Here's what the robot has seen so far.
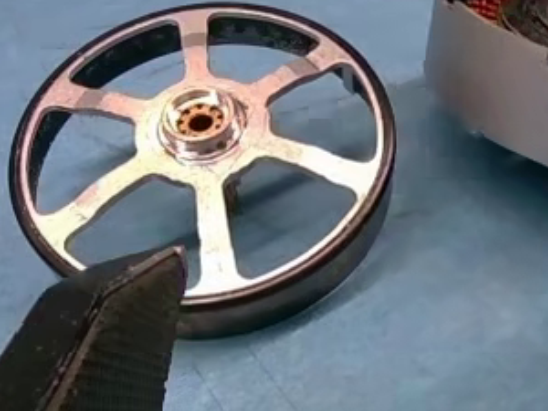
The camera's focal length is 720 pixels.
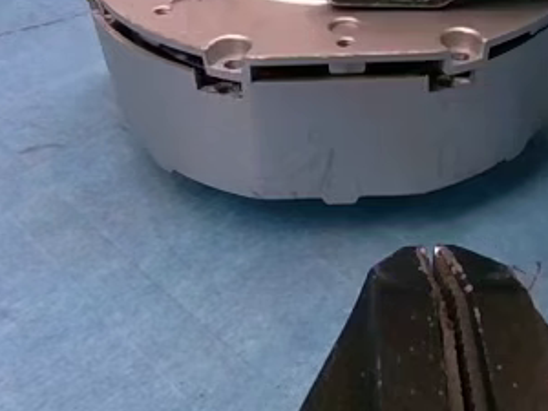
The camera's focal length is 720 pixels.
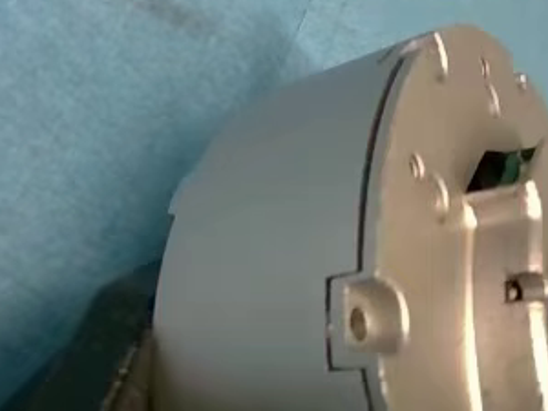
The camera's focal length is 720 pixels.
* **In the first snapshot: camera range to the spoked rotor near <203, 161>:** 16 centimetres
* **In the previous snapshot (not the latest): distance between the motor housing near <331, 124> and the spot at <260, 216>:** 3 centimetres
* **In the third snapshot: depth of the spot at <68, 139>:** 10 centimetres
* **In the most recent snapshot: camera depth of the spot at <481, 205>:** 8 centimetres
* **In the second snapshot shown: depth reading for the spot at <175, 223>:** 14 centimetres
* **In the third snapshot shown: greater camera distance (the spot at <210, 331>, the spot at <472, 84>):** the spot at <472, 84>
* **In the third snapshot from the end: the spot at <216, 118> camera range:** 16 centimetres
